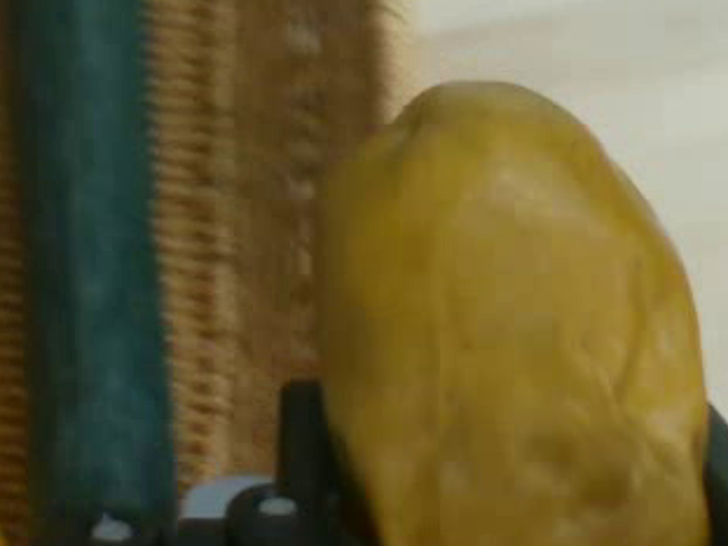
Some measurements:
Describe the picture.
A lumpy yellow object is close to the camera between dark gripper parts, with a brown fibrous material and a long dark green object to the left.
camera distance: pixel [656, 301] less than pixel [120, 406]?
Yes.
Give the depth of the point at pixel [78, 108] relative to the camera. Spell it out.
Three hundred forty-two millimetres.
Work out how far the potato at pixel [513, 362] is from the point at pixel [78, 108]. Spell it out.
Two hundred sixteen millimetres.
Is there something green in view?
Yes, there is.
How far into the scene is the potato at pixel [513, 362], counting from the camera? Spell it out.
One hundred fifty millimetres.
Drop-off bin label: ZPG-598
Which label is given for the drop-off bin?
ZPG-598
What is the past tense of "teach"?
The past tense of "teach" is "taught".
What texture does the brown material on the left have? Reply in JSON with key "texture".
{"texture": "woven"}
